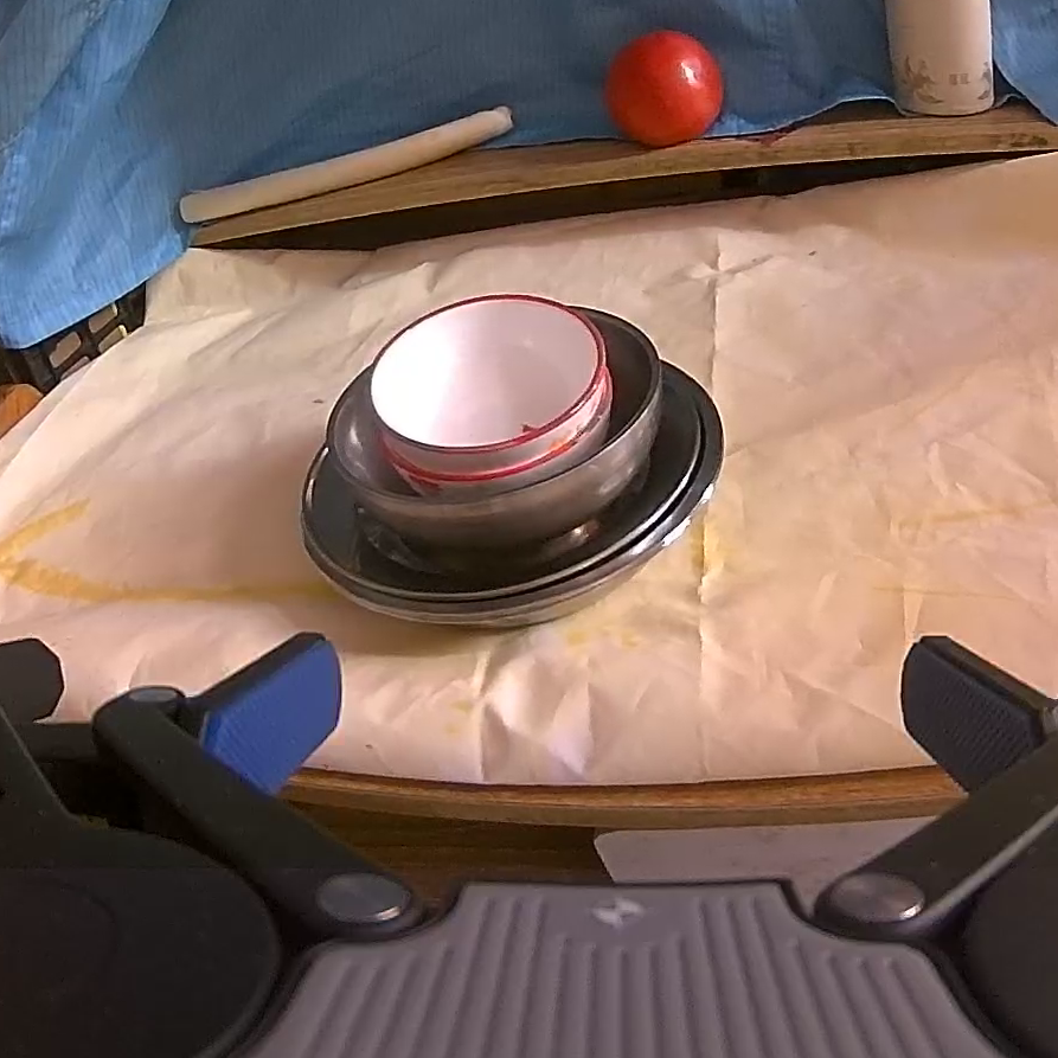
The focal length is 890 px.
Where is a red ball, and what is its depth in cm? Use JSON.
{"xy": [661, 85], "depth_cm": 48.9}
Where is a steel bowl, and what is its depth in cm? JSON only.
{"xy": [511, 504], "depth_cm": 28.6}
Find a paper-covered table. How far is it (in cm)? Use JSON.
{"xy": [1026, 462], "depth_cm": 33.2}
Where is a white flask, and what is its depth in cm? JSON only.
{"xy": [940, 26], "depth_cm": 46.6}
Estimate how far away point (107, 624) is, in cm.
30.9
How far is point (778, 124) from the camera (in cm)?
51.4
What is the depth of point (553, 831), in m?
0.251
